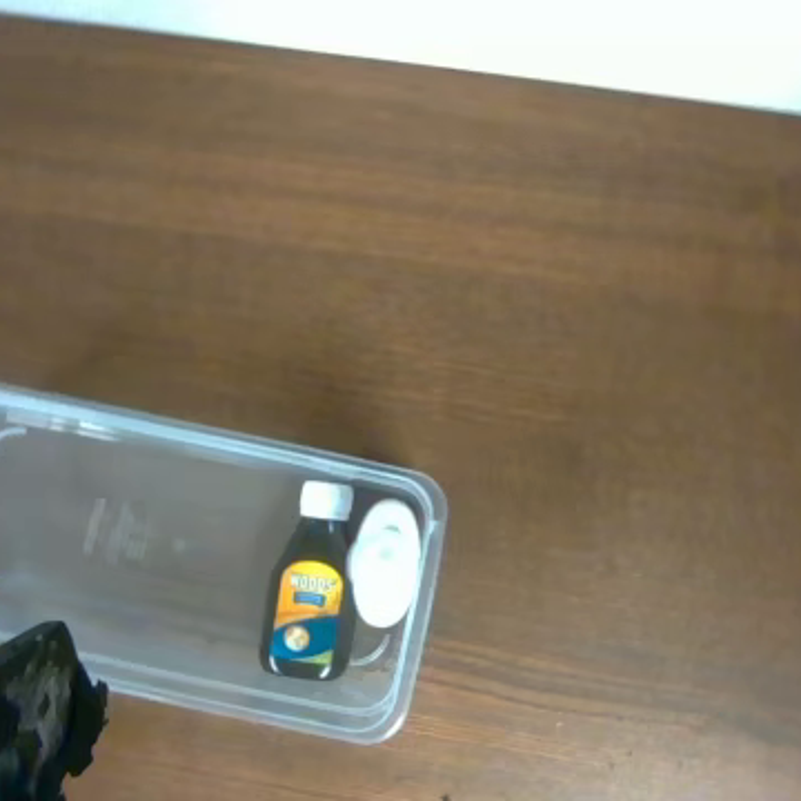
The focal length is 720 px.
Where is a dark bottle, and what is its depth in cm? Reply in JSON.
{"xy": [308, 635], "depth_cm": 41.4}
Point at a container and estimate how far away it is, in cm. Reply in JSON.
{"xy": [16, 508], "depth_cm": 46.4}
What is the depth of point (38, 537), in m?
0.461
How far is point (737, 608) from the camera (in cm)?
45.0
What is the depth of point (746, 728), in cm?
43.6
